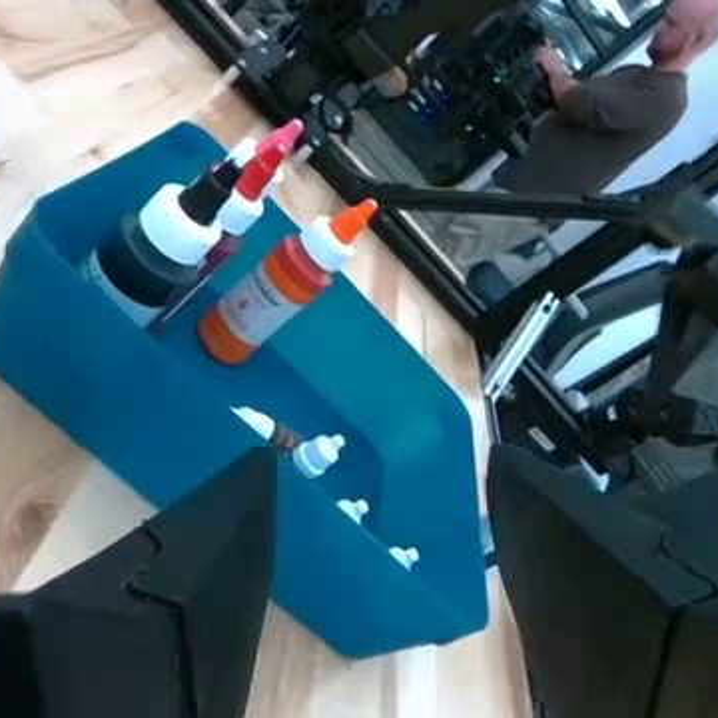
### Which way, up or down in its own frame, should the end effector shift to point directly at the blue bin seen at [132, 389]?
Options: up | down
down

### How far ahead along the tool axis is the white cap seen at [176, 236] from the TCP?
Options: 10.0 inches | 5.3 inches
5.3 inches

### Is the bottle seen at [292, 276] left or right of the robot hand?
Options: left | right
left

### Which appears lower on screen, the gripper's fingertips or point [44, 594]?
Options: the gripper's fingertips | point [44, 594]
point [44, 594]

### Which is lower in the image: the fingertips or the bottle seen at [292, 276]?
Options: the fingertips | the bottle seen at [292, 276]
the fingertips

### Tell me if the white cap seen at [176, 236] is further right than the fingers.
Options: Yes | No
No

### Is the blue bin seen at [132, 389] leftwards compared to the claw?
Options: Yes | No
Yes

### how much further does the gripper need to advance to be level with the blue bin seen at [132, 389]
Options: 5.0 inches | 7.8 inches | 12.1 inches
5.0 inches

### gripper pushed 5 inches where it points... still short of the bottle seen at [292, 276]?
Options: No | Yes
Yes

